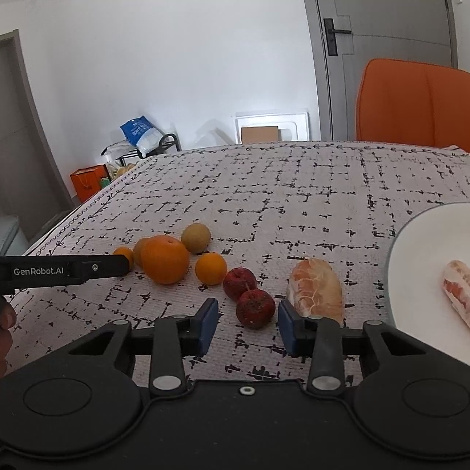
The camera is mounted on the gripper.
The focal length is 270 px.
Before the grasp: does the small orange located at (210, 268) fit within a 1.3cm grip aperture? Reply YES or NO. Answer: NO
Which of the small orange located at (210, 268) and the yellow-brown round fruit located at (196, 237) is at the greater distance from the camera? Answer in a sentence. Answer: My answer is the yellow-brown round fruit.
